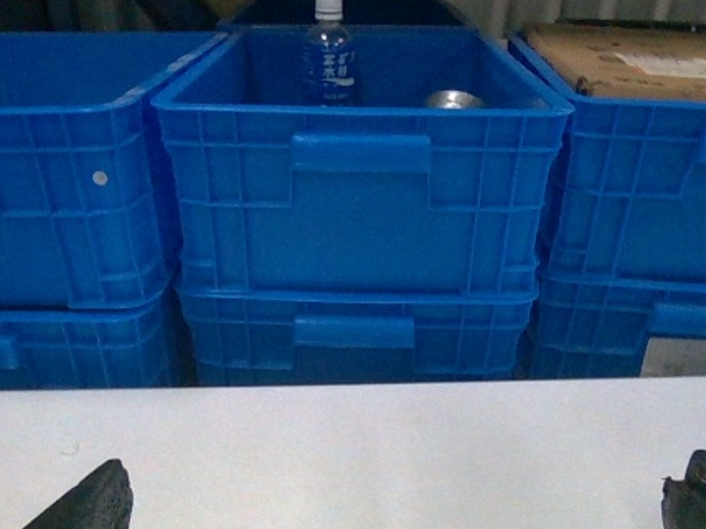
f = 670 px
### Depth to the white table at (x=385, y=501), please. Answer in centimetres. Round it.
42 centimetres

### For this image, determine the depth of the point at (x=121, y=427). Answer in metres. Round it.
0.49 metres

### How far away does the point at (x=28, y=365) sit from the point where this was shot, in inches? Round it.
21 inches

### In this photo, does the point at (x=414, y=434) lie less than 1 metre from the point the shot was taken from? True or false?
True

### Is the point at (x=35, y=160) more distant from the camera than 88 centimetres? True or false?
False

